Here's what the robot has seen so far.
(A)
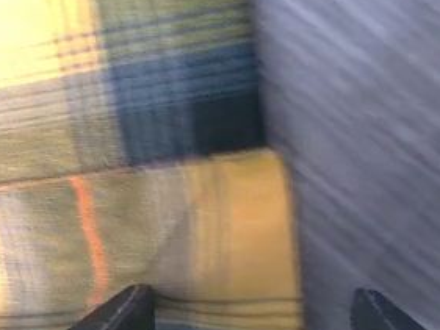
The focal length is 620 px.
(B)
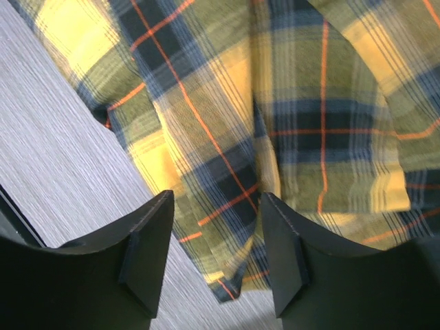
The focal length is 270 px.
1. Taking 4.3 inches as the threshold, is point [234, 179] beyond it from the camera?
yes
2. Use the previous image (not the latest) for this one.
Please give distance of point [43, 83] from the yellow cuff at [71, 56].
0.4 inches
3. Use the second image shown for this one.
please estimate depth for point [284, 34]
7.5 inches
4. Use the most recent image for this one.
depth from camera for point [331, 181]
8.2 inches
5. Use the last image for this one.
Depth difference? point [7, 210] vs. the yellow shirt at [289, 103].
4.4 inches
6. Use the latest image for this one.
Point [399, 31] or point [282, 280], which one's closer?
point [282, 280]
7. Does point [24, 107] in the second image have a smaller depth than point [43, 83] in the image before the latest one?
no
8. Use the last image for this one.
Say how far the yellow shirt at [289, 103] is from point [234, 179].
2.8 inches
